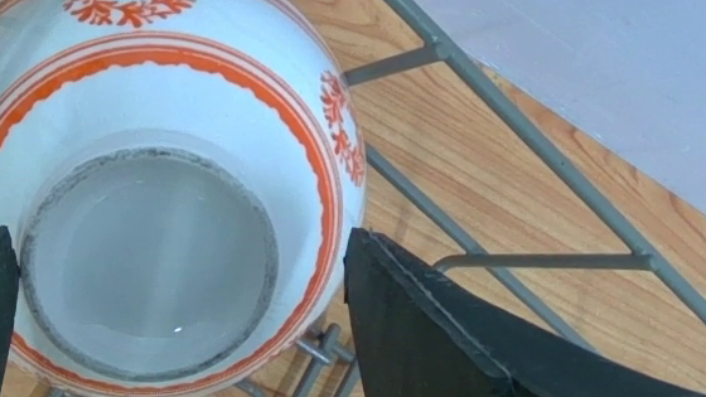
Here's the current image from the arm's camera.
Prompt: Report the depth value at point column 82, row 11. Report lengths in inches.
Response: Approx. 5.6 inches

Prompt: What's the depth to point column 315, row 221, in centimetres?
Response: Approx. 15.7 centimetres

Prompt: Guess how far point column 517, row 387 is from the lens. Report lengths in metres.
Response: Approx. 0.083 metres

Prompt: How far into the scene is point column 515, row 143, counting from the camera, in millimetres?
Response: Approx. 334 millimetres

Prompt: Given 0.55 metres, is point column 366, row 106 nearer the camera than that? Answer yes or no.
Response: Yes

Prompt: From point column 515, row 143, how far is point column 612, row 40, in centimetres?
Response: Approx. 5.8 centimetres

